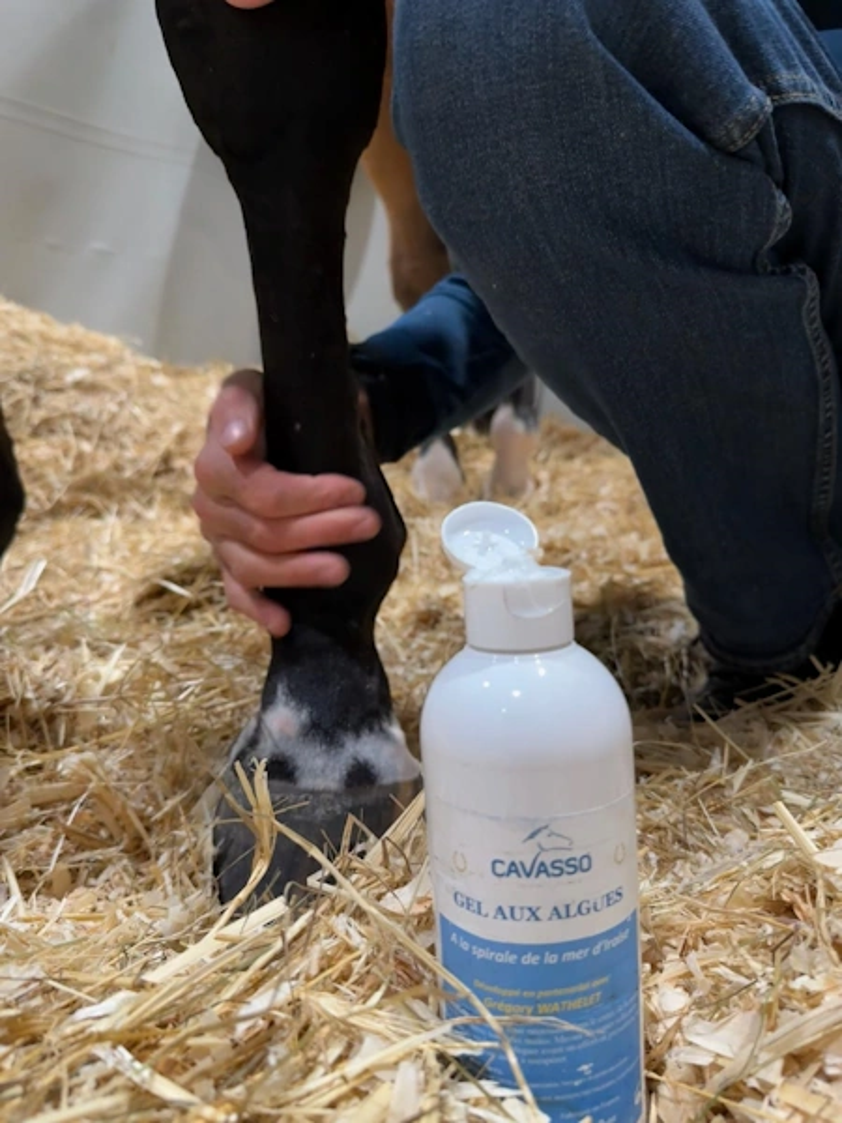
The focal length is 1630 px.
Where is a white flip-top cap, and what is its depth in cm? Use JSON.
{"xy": [508, 581], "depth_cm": 53.7}
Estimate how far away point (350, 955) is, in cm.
58.1
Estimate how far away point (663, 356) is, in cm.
75.4
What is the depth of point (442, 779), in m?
0.538
